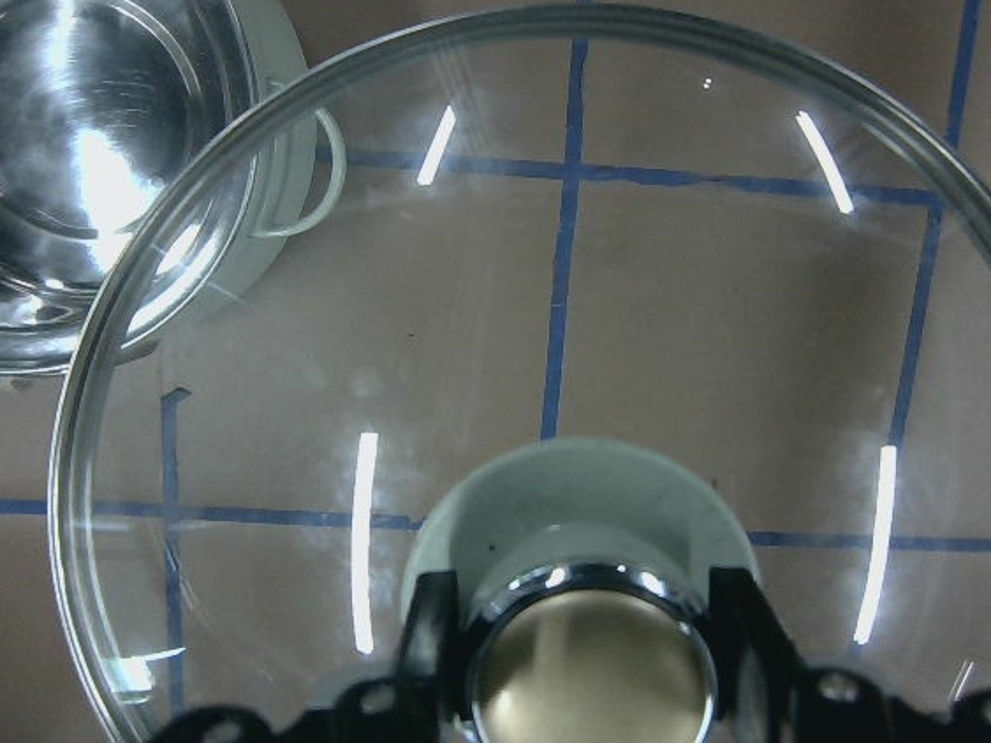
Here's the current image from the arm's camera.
the lid at x=632, y=224 L/R: right
TCP to the lid at x=632, y=224 along tool axis: 36.5 centimeters
EE vertical move in image to aim at the lid at x=632, y=224: up
